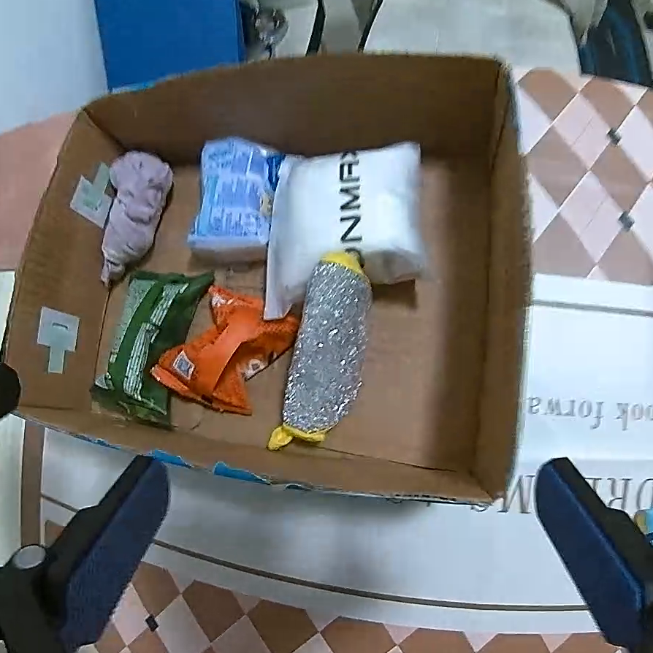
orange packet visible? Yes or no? Yes
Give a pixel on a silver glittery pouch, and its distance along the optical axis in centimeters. <329, 348>, 26 cm
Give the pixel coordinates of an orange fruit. Orange fruit not visible
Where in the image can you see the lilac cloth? <135, 209>
